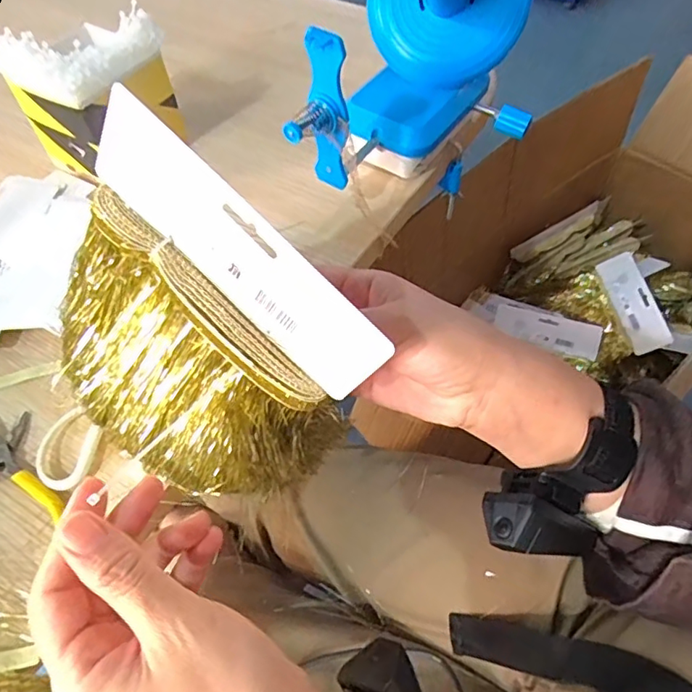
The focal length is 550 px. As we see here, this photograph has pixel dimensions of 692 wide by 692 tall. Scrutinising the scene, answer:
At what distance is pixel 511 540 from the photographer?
0.291 metres

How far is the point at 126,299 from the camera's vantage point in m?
0.298

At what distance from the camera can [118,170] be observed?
261mm

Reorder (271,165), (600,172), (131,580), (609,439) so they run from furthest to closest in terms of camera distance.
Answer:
(600,172) → (271,165) → (609,439) → (131,580)

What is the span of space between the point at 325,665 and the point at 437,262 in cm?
55.3

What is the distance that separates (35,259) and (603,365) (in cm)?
79.1

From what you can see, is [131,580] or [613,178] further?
[613,178]

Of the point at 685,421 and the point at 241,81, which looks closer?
the point at 685,421

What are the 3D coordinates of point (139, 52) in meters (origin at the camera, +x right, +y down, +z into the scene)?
(-0.178, -0.253, 0.474)

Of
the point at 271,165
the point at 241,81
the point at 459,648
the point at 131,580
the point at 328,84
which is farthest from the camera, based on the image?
the point at 241,81

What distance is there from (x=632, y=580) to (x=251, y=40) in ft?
2.375

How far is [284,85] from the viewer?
64.3 cm

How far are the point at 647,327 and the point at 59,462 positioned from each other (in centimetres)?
82.3

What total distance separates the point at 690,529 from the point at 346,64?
0.616 meters

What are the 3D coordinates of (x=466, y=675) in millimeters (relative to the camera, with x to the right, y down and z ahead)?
(99, 272, 454)

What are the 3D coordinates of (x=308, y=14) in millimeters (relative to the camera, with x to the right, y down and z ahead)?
(-49, -438, 726)

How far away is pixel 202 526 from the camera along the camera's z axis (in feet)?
0.830

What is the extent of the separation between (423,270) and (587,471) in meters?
0.558

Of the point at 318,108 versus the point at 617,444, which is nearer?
the point at 617,444

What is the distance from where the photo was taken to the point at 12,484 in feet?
1.213

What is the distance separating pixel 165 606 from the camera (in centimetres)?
20.9

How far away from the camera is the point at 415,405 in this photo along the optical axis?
30.5cm

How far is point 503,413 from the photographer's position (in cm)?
28.8
